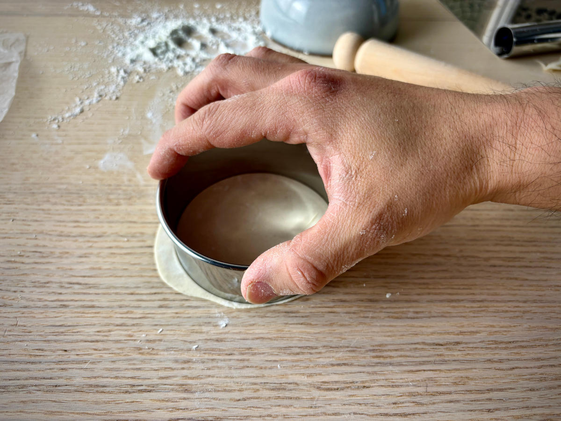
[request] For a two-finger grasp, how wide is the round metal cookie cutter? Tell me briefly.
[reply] Roughly 86 mm.
